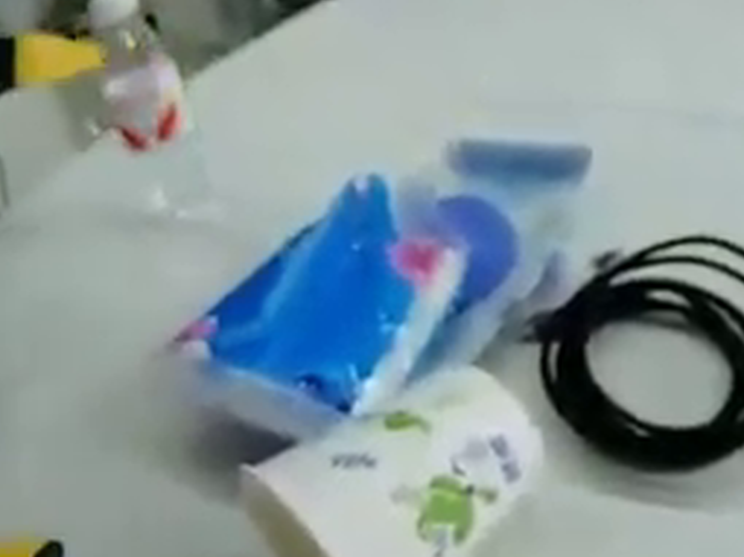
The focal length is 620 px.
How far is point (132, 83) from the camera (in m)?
0.358
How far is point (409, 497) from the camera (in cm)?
16.0
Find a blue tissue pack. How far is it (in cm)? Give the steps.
Pixel: (407, 278)
Edge pixels: (329, 203), (472, 361)
Size in the image = √((472 - 329)² + (361 - 203)²) = 213 px
Actual size ≈ 9.2 cm
Depth = focal length × actual size / size in the image = 620 × 9.2 / 213 = 26.8 cm
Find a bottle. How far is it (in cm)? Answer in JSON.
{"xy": [147, 100], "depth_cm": 36.1}
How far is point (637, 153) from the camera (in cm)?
38.7
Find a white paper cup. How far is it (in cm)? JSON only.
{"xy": [374, 508], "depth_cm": 15.5}
